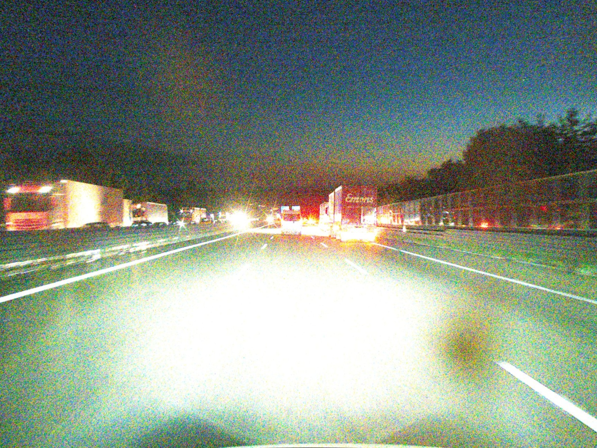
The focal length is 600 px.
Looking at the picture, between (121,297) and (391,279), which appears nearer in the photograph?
(121,297)

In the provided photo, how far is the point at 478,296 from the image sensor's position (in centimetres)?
1271

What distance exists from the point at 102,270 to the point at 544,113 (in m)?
37.1

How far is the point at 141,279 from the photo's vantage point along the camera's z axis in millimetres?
15347

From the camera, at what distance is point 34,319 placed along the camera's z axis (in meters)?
9.29

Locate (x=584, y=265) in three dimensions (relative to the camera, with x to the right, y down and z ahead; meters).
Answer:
(9.41, 1.29, 19.70)

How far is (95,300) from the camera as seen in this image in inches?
449

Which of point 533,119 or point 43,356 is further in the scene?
point 533,119

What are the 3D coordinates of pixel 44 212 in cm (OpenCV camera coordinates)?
(-1503, -64, 3594)

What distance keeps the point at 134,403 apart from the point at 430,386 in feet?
8.85

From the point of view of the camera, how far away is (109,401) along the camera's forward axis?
203 inches

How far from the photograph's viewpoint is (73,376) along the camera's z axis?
5954 mm

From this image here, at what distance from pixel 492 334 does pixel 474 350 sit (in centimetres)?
116

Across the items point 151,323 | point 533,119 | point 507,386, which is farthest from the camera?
point 533,119

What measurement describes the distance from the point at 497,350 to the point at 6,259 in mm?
11940

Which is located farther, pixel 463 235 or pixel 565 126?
pixel 565 126

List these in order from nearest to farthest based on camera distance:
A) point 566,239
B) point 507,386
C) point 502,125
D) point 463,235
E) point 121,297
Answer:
point 507,386
point 121,297
point 566,239
point 463,235
point 502,125

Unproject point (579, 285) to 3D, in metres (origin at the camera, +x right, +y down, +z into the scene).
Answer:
(7.22, 1.52, 15.38)

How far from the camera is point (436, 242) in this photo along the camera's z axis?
39812mm

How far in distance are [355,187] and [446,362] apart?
3579 centimetres

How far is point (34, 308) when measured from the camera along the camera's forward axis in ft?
33.6

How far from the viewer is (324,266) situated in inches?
813

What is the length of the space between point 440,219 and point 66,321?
1560 inches
